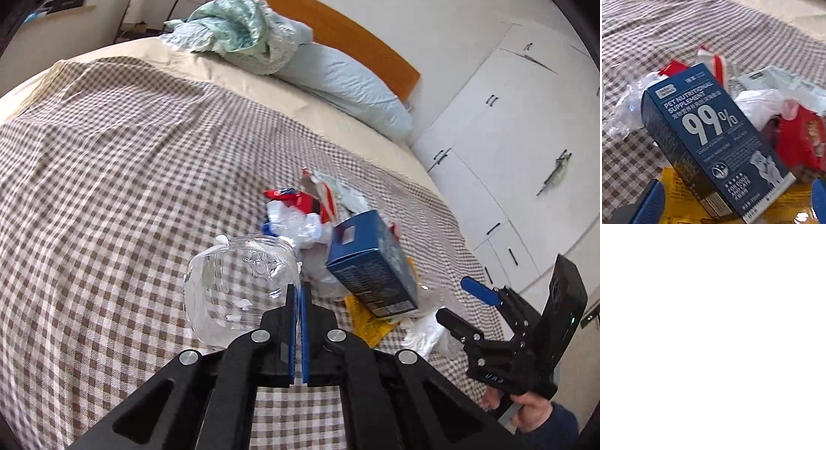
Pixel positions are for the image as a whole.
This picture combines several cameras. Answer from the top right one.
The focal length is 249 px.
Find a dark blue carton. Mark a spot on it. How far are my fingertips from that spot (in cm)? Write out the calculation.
Where the fingertips would meet: at (741, 184), depth: about 12.9 cm
Dark blue carton: at (713, 148), depth: about 18.7 cm
Ahead = object depth - fingertip depth = 18.7 - 12.9 = 5.8 cm
Right of the fingertips: about -2.1 cm
Down from the fingertips: about -1.2 cm
Straight-line distance = sqrt(ahead^2 + right^2 + down^2) = sqrt(5.8^2 + (-2.1)^2 + (-1.2)^2) = 6.3 cm
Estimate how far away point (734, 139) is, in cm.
19.6
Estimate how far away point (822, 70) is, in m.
0.488
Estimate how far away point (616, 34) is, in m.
0.394
